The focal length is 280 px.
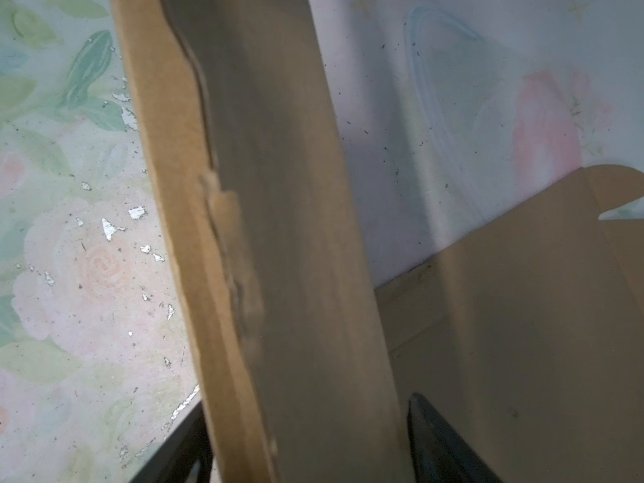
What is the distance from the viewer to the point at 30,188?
0.202m

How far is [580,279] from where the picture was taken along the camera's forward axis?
0.285 m

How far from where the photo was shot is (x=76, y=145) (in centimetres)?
21.0

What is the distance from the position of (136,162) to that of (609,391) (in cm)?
47.6

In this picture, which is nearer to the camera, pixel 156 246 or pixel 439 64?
pixel 156 246

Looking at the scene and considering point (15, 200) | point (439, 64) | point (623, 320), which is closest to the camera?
point (15, 200)

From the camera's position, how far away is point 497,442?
0.853 feet

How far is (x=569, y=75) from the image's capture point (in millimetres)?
294

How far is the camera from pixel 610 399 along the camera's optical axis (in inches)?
11.20

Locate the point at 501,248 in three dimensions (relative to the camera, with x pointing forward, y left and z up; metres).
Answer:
(0.271, -0.167, -0.007)

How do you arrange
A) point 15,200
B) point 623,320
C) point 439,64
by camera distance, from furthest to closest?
point 623,320 → point 439,64 → point 15,200

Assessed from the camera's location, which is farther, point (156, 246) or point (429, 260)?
point (429, 260)

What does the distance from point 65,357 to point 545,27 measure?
50.5 cm

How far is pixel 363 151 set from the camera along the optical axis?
252 millimetres

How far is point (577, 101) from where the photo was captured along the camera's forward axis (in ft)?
0.968

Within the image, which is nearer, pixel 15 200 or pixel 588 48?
pixel 15 200

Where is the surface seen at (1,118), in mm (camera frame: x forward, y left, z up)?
(201, 242, 87)

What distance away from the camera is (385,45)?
26.1 cm

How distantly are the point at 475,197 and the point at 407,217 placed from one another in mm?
69

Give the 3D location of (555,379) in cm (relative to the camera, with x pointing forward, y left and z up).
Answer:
(27.4, -22.1, -12.3)

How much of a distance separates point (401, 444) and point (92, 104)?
288 mm

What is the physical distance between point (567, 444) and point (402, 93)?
0.347 meters

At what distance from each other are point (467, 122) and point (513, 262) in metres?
0.129
